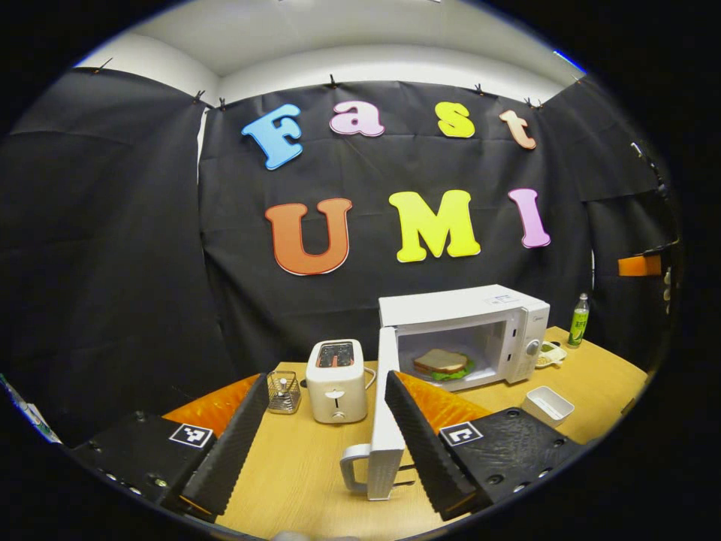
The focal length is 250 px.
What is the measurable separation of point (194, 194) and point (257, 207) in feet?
0.827

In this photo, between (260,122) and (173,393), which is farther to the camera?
(260,122)

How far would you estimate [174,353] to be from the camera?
53.9cm

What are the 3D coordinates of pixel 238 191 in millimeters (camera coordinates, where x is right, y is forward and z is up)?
(-440, 756, 337)

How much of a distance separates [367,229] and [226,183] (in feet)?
1.863

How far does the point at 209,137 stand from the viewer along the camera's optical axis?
0.716m

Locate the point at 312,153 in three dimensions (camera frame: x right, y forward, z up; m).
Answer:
(-0.169, 0.792, 0.501)

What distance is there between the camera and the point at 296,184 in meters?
0.792

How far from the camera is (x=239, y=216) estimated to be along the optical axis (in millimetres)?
756

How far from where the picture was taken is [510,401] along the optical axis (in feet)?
1.295

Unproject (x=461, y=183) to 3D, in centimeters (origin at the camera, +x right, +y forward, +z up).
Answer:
(41.4, 84.8, 39.1)

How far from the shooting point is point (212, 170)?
2.395ft

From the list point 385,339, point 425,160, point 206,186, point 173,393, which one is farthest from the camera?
point 425,160

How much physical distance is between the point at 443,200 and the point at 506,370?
26.95 inches

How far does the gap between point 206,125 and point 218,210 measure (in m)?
0.506

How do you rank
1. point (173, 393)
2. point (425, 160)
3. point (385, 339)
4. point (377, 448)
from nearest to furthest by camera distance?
point (377, 448)
point (385, 339)
point (173, 393)
point (425, 160)

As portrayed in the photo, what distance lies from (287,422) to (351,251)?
2.027ft

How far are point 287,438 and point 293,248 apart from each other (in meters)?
0.644

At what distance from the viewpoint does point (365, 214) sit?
2.691 feet

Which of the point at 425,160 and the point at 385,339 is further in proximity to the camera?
the point at 425,160

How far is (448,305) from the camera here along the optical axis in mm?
521

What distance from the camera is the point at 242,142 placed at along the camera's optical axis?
0.754 metres

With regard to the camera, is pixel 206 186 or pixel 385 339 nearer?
pixel 385 339
